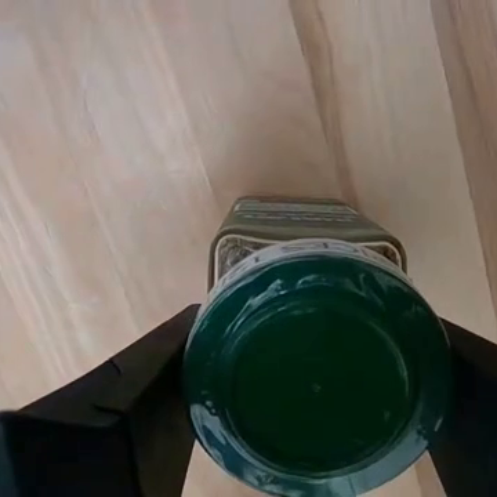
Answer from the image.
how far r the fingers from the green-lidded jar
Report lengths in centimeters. It measures 4cm.
